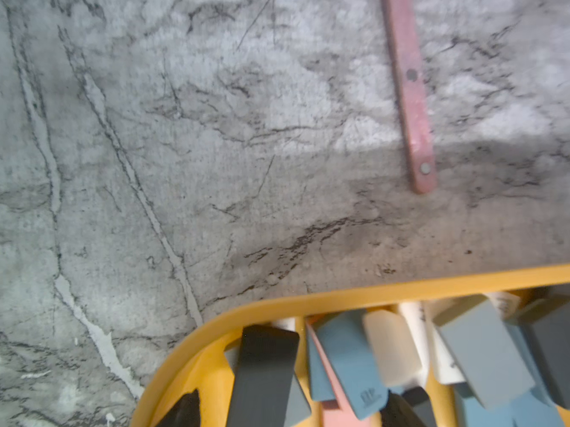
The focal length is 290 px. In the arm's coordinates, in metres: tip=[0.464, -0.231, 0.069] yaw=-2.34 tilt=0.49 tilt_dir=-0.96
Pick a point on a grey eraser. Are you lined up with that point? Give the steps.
Grey eraser: at (299, 410)
Going straight down, the gripper lands at: (282, 385)
Offset right in the picture ≈ 0.008 m
Offset up in the picture ≈ -0.017 m
Picture right, in the arm's axes = (cos(yaw), sin(yaw)) = (cos(-2.34), sin(-2.34)) = (-0.696, -0.718)
Picture up, in the arm's axes = (-sin(yaw), cos(yaw)) = (0.718, -0.696)
Move = offset right × picture right + offset up × picture up = 0.008 × (-0.696, -0.718) + (-0.017) × (0.718, -0.696) = (-0.018, 0.006) m
Target = tip + move = (0.464, -0.231) + (-0.018, 0.006) = (0.446, -0.225) m
Length of the move = √((-0.018)² + 0.006²) = 0.019 m
Lined up (within 0.02 m)? 0.019 < 0.02, so yes
